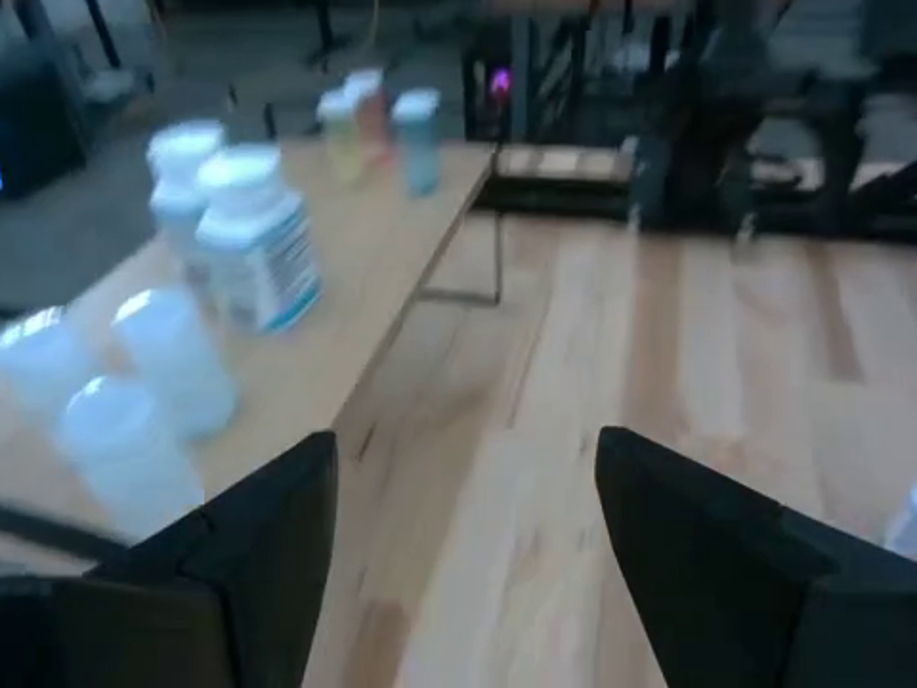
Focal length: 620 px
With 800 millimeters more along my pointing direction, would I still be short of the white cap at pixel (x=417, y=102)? Nope.
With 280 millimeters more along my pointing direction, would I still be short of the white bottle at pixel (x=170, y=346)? Nope.
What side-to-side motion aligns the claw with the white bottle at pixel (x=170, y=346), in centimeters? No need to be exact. left by 10
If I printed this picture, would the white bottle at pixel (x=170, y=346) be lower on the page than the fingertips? Nope.
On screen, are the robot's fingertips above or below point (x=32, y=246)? Below.
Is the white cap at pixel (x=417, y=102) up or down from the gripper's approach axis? up
